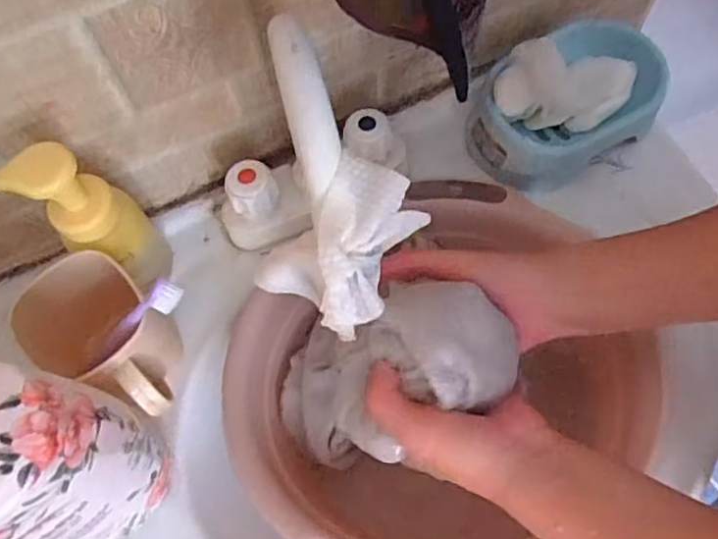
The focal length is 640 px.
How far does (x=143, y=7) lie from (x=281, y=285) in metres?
0.202

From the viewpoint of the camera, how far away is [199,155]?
53.0cm

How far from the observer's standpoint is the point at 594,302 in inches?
15.81

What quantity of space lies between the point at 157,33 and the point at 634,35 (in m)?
0.402

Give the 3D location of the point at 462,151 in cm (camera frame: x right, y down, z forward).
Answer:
(9.4, -10.7, 58.4)

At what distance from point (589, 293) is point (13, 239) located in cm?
44.2

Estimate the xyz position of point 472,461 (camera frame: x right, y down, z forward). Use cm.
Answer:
(6.2, 10.5, 35.9)

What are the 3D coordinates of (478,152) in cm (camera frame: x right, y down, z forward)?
(10.3, -10.1, 55.7)

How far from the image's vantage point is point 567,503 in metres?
0.340

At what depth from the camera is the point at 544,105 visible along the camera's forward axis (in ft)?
1.761

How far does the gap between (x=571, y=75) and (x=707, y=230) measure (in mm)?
214

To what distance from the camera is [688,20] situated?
161.4cm

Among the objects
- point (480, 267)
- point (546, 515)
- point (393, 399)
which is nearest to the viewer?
point (546, 515)

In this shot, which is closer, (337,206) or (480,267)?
(337,206)

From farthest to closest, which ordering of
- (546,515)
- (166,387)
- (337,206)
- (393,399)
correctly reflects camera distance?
(166,387)
(393,399)
(546,515)
(337,206)

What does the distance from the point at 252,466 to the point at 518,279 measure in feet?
0.732

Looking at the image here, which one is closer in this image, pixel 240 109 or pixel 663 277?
pixel 663 277

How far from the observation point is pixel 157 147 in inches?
19.65

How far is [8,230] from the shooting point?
50.7cm

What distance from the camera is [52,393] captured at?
318 mm

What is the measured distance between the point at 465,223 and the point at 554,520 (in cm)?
26.7

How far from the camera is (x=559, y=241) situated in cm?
52.6

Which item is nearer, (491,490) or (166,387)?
(491,490)
